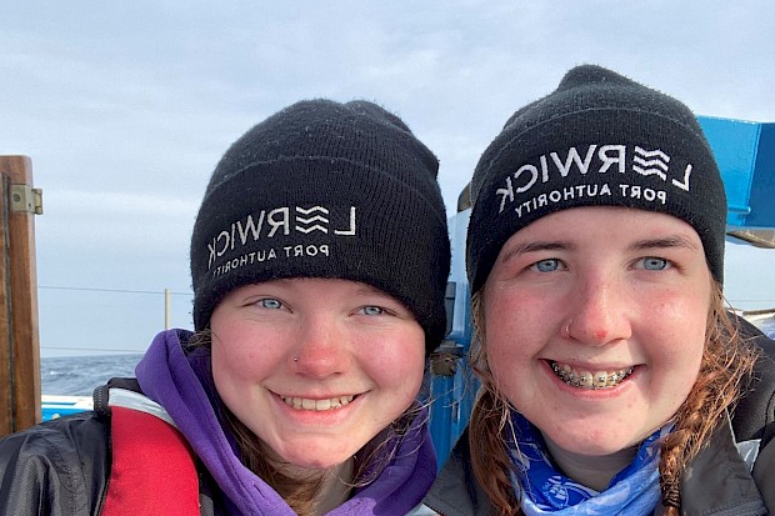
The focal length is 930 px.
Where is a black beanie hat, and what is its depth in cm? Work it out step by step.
Position in the image: (325, 210)
Opposite edges: (200, 205), (443, 215)
Span in the image = sqrt((443 - 200)^2 + (215 - 205)^2) = 243 px
Actual span: about 19.7 cm
Distance from the camera = focal length * actual span / span in the image = 930 * 19.7 / 243 = 75.4 cm
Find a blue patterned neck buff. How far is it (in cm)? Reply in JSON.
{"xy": [584, 505], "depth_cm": 69.6}
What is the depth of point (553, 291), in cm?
67.9
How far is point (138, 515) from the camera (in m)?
0.68
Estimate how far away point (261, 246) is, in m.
0.73
